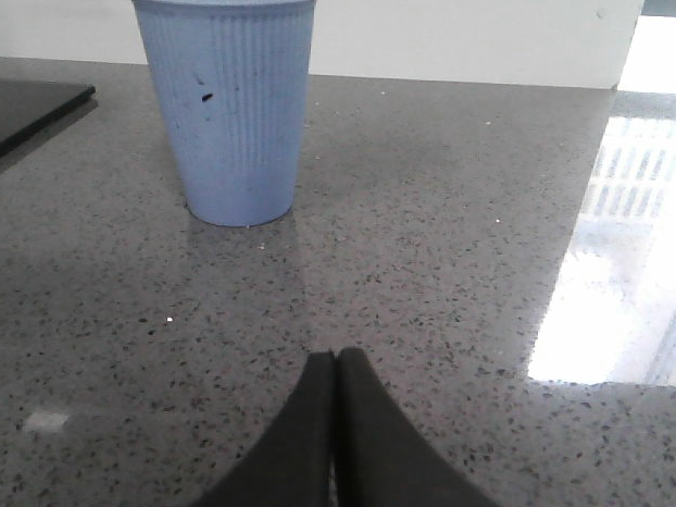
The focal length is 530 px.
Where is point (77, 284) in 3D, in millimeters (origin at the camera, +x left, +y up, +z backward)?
(111, -13, -230)

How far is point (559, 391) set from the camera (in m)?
0.189

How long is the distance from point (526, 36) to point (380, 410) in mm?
511

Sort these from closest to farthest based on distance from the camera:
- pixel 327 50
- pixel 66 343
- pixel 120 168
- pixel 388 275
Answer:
pixel 66 343, pixel 388 275, pixel 120 168, pixel 327 50

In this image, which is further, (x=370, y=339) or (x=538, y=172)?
(x=538, y=172)

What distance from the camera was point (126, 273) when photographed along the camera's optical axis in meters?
0.238

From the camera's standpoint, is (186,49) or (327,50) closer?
(186,49)

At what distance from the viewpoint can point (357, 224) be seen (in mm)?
283

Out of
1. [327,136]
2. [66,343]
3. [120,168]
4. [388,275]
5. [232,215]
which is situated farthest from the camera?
[327,136]

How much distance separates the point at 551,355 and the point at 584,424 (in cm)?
3.2

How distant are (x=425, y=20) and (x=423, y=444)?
1.638 ft

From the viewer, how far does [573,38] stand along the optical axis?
1.654 ft

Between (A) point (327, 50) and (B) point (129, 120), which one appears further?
(A) point (327, 50)

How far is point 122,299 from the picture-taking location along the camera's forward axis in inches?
8.76

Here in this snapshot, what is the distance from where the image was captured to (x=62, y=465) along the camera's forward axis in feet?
0.520

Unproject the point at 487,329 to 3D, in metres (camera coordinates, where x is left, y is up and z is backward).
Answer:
(-0.060, -0.030, -0.215)

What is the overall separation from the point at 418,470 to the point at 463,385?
127 mm

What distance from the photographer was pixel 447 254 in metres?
0.262

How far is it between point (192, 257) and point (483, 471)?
157 millimetres

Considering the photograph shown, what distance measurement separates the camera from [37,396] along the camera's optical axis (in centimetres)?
17.9

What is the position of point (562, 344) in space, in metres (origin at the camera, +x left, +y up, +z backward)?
(-0.088, -0.035, -0.209)

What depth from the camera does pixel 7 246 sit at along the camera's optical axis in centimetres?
25.4
